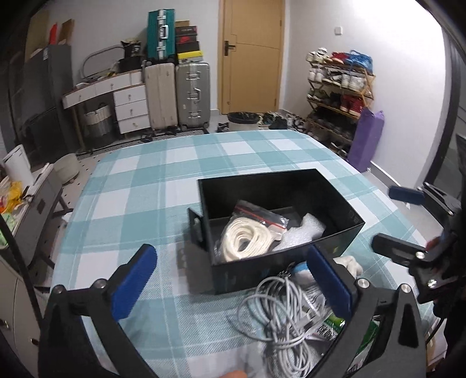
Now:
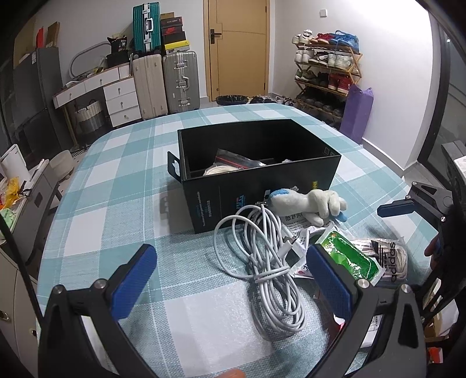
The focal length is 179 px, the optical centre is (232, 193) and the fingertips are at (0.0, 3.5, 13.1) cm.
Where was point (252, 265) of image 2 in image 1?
[270, 329]
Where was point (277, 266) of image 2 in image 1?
[295, 334]
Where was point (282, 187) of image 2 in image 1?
[305, 258]
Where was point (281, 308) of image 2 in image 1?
[293, 365]
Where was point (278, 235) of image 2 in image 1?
[298, 305]
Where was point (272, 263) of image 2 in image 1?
[290, 331]
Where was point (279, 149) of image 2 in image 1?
[301, 199]
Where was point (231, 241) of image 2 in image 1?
[252, 304]
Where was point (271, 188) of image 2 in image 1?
[295, 260]
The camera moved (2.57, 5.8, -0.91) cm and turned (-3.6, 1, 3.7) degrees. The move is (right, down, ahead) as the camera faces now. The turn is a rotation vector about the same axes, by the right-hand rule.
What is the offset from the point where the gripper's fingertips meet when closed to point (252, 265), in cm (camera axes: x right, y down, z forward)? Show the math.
Same point in image 1: (270, 329)
Lens distortion: too large to triangulate
Depth: about 16.3 cm
Right of the camera: about 1.9 cm
Down from the camera: about 7.0 cm
From the fingertips = (right, down, depth) - fingertips = (1.9, 7.0, 16.3) - (0.0, 3.5, 13.1) = (1.9, 3.5, 3.2) cm
Between the fingers? no
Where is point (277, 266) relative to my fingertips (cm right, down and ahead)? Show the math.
Same point in image 1: (295, 334)
Lens distortion: too large to triangulate
Depth: about 13.7 cm
Right of the camera: about 3.8 cm
Down from the camera: about 6.1 cm
From the fingertips = (right, down, depth) - fingertips = (3.8, 6.1, 13.7) - (0.0, 3.5, 13.1) = (3.8, 2.6, 0.6) cm
Between the fingers? no
